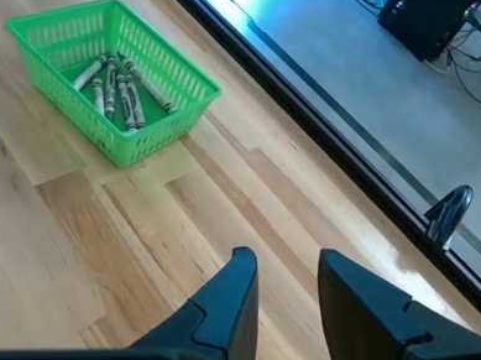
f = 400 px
**Question:** If the image were rotated a full 360 degrees, which side would the crayon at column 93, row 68 be on, right or left?
(a) right
(b) left
**Answer:** b

**Question:** To move the green basket at column 68, row 35 off the picture by the shortest route, should it be slid right or left?
(a) right
(b) left
**Answer:** b

**Question:** Which of the image's two halves, right or left, should you print if you want the crayon out of the print?
(a) left
(b) right
**Answer:** b

